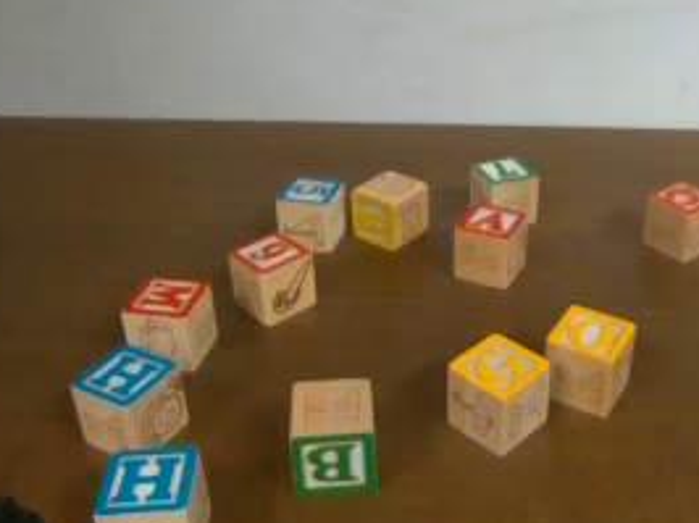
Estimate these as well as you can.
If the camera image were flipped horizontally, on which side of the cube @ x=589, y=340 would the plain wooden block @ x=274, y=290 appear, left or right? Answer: Right
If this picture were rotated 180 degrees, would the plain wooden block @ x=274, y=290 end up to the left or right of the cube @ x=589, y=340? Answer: Right
